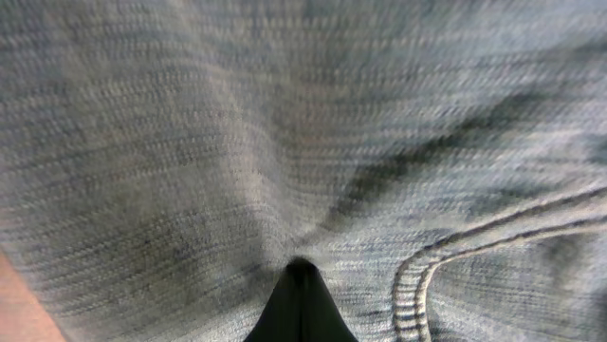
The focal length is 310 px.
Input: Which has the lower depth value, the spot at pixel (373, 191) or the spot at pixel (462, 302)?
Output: the spot at pixel (373, 191)
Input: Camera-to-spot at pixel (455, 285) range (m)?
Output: about 0.127 m
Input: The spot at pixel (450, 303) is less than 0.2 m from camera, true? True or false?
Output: true
